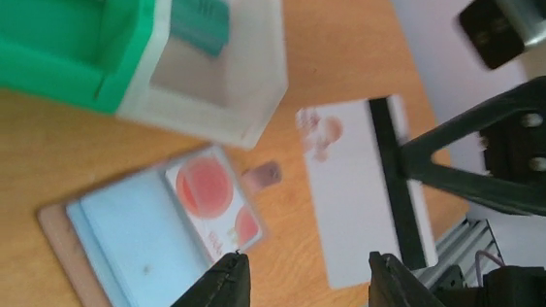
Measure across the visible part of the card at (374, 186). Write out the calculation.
Physical size ≈ 4.7 cm
Opposite edges: (314, 199), (409, 180)
Apparent size = √((409 - 314)² + (199 - 180)²) = 97 px
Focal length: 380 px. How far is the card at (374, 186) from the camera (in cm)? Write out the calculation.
Depth = focal length × physical size / apparent size = 380 × 4.7 / 97 = 18.4 cm
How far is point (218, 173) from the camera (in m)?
0.336
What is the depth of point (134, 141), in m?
0.295
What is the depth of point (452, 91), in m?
0.764
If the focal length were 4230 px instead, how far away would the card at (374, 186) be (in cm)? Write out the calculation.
Depth = focal length × physical size / apparent size = 4230 × 4.7 / 97 = 205.0 cm
